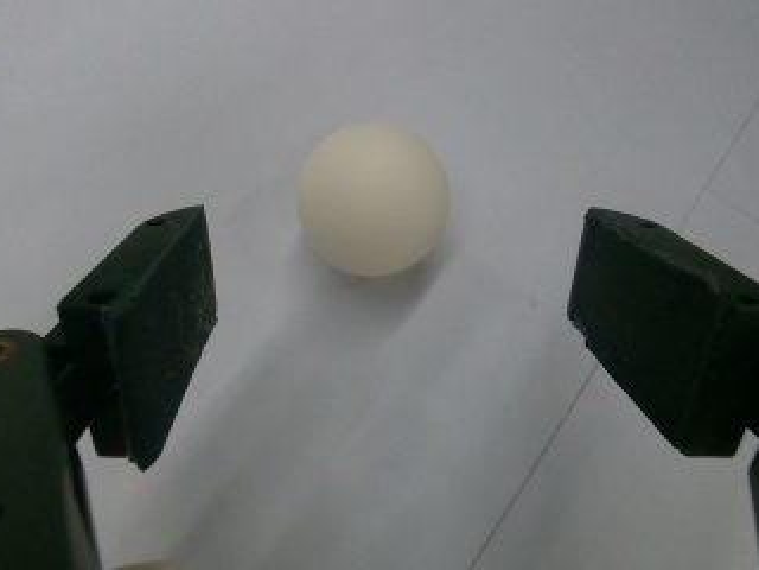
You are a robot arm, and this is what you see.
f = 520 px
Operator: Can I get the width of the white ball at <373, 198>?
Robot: About 1.4 inches.
